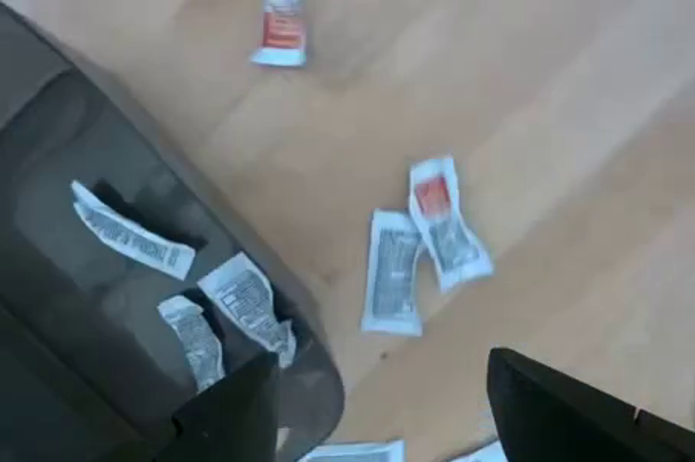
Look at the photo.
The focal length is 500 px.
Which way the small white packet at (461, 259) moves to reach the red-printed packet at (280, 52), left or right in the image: left.
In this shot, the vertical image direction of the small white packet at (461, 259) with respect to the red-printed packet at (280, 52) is down.
